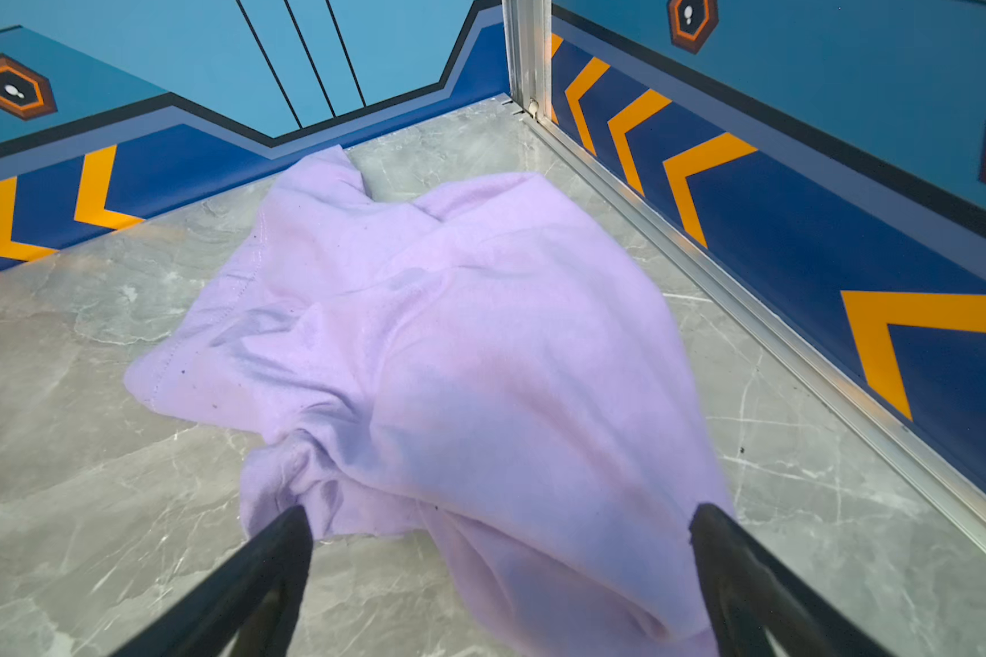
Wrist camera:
Is the lavender cloth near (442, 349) positioned to the left or right of the gripper in this frame? Tell me briefly.
Answer:
Left, I think.
How far does the TCP still need to travel forward to reach the level of the lavender cloth? (Unit: metres) Roughly is fine. Tell me briefly.
Answer:
0.09 m ahead.
